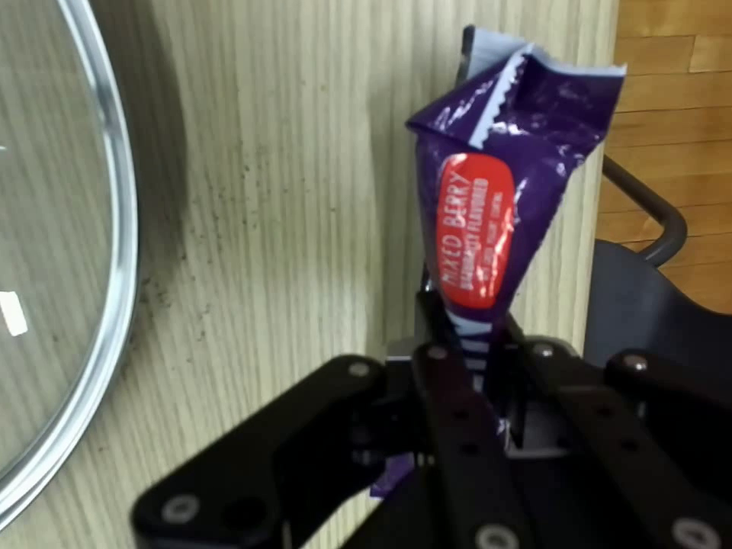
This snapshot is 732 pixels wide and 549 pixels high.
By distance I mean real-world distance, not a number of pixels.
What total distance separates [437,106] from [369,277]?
67 millimetres

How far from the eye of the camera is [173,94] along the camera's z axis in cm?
15.1

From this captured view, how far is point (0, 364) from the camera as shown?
6.55 inches

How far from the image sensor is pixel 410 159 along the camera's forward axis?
0.563 ft

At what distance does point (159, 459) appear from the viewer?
190 millimetres

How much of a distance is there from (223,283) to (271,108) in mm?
55

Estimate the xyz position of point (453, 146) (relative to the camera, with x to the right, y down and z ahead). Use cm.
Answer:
(2.1, -3.0, 13.1)

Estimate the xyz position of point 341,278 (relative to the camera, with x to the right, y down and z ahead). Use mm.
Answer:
(-8, 1, 180)

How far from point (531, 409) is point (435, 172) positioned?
59 millimetres

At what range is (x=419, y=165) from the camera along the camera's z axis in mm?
139

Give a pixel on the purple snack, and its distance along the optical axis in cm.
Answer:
(474,229), 13.5 cm

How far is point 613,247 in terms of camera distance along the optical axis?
526 mm

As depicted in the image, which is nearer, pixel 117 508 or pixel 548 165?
pixel 548 165

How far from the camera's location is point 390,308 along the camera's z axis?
188mm

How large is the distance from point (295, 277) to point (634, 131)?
3.252 ft

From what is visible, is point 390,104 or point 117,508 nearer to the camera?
point 390,104

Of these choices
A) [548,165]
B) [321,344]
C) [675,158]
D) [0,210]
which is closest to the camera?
[548,165]

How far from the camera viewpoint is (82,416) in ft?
0.53
